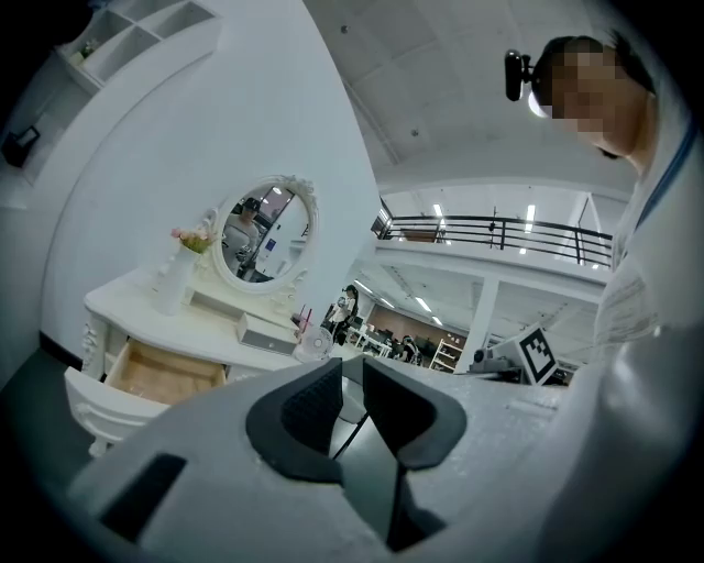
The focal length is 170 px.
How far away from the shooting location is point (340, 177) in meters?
1.052

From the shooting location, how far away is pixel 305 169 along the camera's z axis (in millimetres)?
867

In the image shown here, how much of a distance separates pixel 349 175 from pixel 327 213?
365mm

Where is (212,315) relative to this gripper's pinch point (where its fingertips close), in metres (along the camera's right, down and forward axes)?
(-0.638, 0.114, 0.510)

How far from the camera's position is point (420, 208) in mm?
4755

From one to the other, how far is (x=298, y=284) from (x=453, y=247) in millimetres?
2857

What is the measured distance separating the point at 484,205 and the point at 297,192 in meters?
4.709

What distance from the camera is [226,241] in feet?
2.306

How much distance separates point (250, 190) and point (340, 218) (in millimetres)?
612

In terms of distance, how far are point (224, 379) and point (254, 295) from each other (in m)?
0.506

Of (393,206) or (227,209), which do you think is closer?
(227,209)

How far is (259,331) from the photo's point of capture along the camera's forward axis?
602 millimetres

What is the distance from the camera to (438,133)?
318.3cm

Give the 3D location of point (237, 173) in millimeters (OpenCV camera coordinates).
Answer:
(-564, -522, 644)

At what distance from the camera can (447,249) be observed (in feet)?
9.180

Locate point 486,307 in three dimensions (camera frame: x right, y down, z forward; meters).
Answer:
(2.024, 0.433, 2.059)

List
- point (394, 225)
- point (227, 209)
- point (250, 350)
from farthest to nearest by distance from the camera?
point (394, 225), point (227, 209), point (250, 350)

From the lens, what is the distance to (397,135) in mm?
3745

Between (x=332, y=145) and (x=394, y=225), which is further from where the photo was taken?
(x=394, y=225)

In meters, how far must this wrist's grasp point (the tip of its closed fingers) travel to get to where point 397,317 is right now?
6.410

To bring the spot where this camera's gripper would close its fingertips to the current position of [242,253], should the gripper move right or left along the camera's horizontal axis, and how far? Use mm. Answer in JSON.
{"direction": "left", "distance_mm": 578}

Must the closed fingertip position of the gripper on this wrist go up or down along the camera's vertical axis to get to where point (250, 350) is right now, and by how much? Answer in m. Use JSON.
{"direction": "down", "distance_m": 0.228}

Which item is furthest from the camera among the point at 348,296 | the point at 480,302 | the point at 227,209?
the point at 348,296

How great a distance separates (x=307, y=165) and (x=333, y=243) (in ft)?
1.759

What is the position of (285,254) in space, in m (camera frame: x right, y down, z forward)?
(-0.394, -0.144, 0.953)

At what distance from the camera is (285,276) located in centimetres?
94.5

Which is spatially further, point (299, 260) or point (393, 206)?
point (393, 206)
